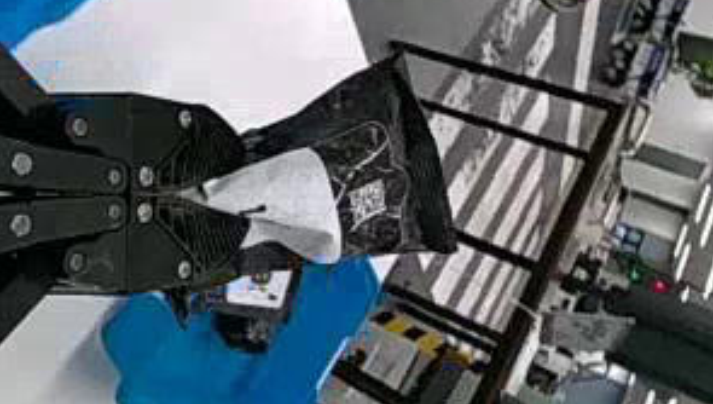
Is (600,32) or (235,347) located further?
(600,32)

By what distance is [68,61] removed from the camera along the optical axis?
1.154 ft

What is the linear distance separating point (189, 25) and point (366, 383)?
4.076 ft

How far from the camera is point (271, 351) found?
27.10 inches

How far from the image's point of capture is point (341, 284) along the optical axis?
711mm

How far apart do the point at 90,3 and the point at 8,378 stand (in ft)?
0.876

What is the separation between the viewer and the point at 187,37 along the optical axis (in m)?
0.415

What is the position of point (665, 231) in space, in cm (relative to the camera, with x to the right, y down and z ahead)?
(560.2, 53.2, 890.7)

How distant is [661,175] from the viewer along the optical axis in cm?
884.1

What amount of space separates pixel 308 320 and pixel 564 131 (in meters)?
5.641

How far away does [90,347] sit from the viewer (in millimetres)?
447

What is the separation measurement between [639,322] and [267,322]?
62.83 inches

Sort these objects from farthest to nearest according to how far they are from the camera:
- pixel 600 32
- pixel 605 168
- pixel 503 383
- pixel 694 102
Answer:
pixel 694 102, pixel 600 32, pixel 605 168, pixel 503 383

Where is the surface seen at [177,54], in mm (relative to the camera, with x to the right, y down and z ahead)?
(-135, -113, 414)

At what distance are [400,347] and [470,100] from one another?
1.519 metres

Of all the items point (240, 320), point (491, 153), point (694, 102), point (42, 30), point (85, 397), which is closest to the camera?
point (42, 30)

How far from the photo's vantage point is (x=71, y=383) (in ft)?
1.456

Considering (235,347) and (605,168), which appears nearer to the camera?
(235,347)

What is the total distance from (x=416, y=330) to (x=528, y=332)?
4.592 feet

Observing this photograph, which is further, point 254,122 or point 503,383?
point 503,383

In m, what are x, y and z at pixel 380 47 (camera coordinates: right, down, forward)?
(0.101, -0.625, 2.101)

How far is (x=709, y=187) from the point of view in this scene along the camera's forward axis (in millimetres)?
8451

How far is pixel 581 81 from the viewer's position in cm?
572.0
